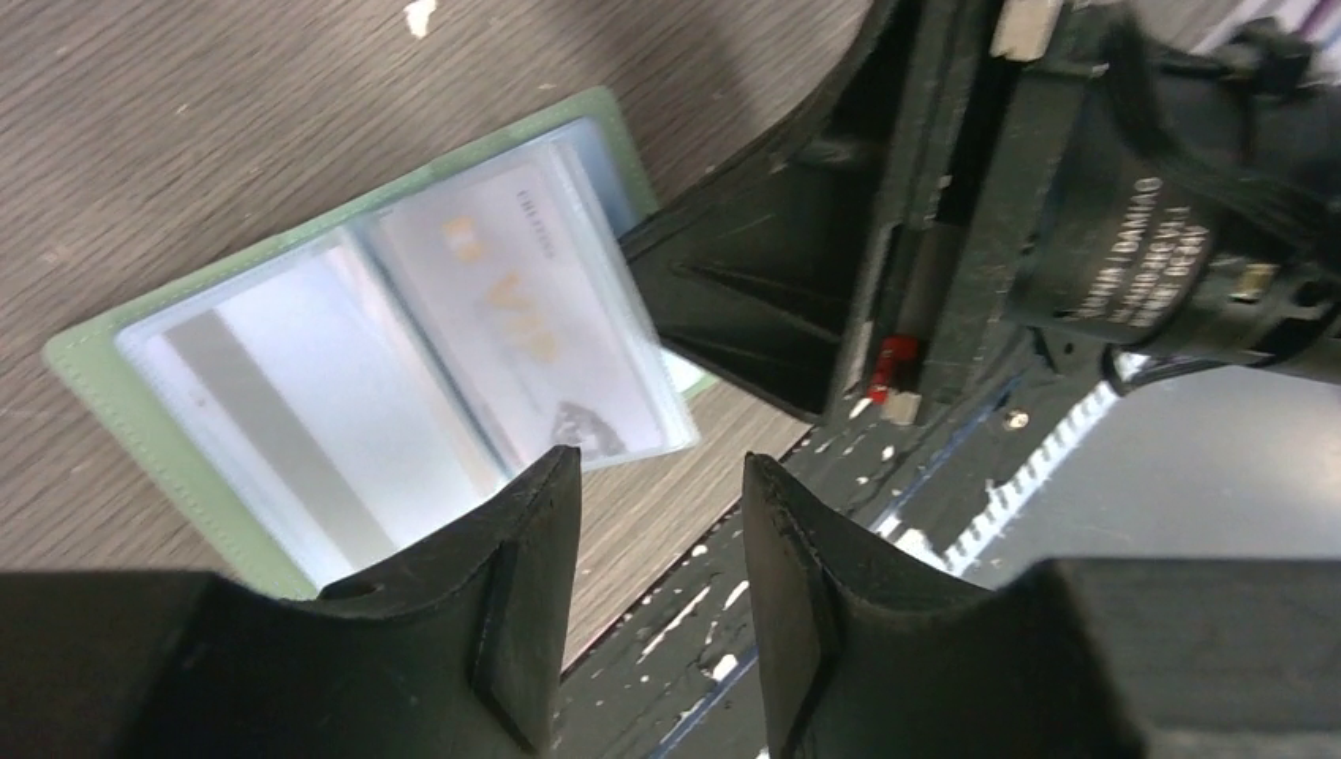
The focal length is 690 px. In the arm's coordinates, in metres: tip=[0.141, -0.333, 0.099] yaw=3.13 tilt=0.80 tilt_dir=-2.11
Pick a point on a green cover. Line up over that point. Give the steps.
Green cover: pixel (81, 351)
Going straight down, the gripper lands at: (556, 401)
Error right in the picture ≈ -0.117 m
Error up in the picture ≈ 0.022 m
Picture right, in the arm's axes = (cos(yaw), sin(yaw)) = (cos(3.13), sin(3.13)) = (-1.000, 0.012)
Picture up, in the arm's axes = (-sin(yaw), cos(yaw)) = (-0.012, -1.000)
Move = error right × picture right + error up × picture up = -0.117 × (-1.000, 0.012) + 0.022 × (-0.012, -1.000) = (0.117, -0.023) m
Goal = tip + move = (0.141, -0.333) + (0.117, -0.023) = (0.258, -0.356) m
Distance to move = √(0.117² + (-0.023)²) = 0.119 m
Lined up already (within 0.02 m)? 0.119 ≥ 0.02, so no
